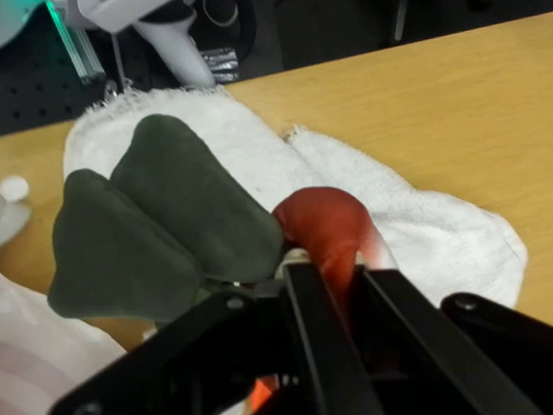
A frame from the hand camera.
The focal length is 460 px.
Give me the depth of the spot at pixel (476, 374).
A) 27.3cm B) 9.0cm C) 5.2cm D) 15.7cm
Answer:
B
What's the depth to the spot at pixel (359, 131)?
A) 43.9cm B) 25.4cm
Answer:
A
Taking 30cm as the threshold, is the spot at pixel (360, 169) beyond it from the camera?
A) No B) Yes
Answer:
B
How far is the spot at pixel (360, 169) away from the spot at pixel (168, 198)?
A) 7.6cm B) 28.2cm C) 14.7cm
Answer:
B
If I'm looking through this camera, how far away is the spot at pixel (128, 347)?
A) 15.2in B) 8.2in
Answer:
A
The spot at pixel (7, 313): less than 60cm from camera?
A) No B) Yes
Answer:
B
